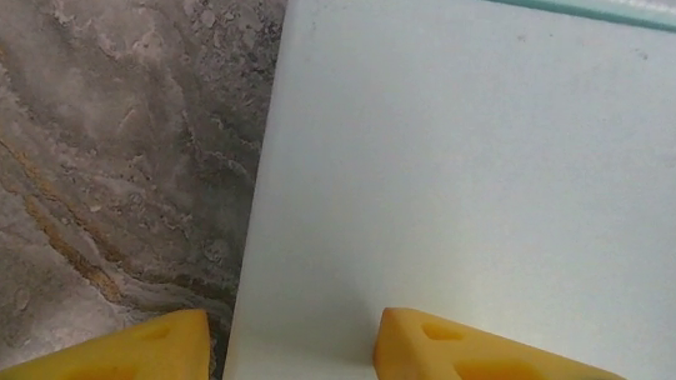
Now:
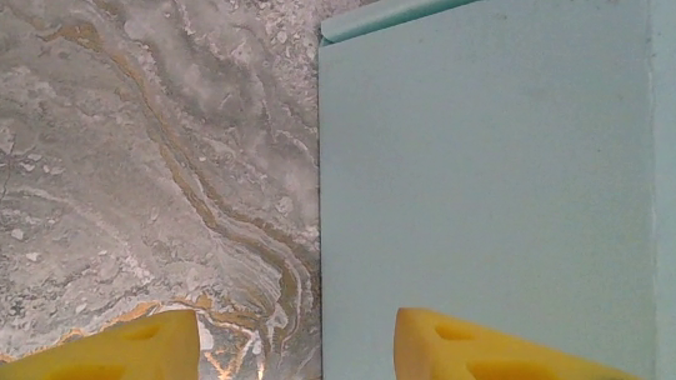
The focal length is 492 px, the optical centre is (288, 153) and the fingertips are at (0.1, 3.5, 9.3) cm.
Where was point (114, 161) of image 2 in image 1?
out of view
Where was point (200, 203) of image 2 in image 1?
[95, 270]
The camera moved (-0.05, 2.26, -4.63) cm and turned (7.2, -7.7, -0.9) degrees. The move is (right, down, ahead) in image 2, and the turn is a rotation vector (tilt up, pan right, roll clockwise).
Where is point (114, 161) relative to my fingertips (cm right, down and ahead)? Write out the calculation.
Match in image 1: out of view, so can't triangulate
Estimated depth: about 13.7 cm
Right of the camera = (x - centre x) * depth / focal length = (114 - 288) * 13.7 / 492 = -4.8 cm
Down from the camera = (y - centre y) * depth / focal length = (161 - 153) * 13.7 / 492 = 0.2 cm
Offset = (right, down, depth) - fingertips = (-4.8, 0.2, 13.7) - (0.1, 3.5, 9.3) = (-4.9, -3.3, 4.4) cm
Would closing now pinch that exact spot? no
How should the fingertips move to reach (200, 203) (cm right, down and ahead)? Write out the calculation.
Match in image 1: (95, 270)
Lens distortion: small
With the camera's turn undone = (95, 270) rotated by (-7.2, 7.7, 0.9) degrees = (160, 329)
Shift in y = 329 - 203 = 126 px
Pixels from centre = 329 - 153 = 176 px
Depth = (focal length * move down - pixels from centre * move ahead) / shift = (492 * 2.26 - 176 * (-4.63)) / 126 = (1111.92 - (-814.88)) / 126 = 1926.8 / 126 = 15.3 cm
Right of the camera = (x - centre x) * depth / focal length = (200 - 288) * 15.3 / 492 = -2.7 cm
Down from the camera = (y - centre y) * depth / focal length = (203 - 153) * 15.3 / 492 = 1.6 cm
Offset = (right, down, depth) - fingertips = (-2.7, 1.6, 15.3) - (0.1, 3.5, 9.3) = (-2.8, -1.9, 6.0) cm
Would closing now pinch that exact spot? no
